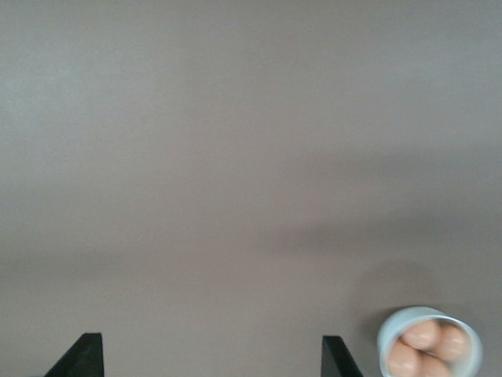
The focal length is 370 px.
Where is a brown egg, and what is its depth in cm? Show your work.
Location: (404, 358)
Endpoints: (389, 354), (419, 371)
Span in the image = sqrt((419 - 389)^2 + (371 - 354)^2) = 34 px
Actual span ≈ 4.2 cm
Depth = focal length * actual span / span in the image = 370 * 4.2 / 34 = 45.7 cm
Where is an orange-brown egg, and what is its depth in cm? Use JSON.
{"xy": [435, 375], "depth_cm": 45.5}
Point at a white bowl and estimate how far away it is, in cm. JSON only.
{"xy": [465, 367], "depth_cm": 46.6}
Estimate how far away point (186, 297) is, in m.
0.487
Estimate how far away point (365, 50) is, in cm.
41.4
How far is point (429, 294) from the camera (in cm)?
48.5
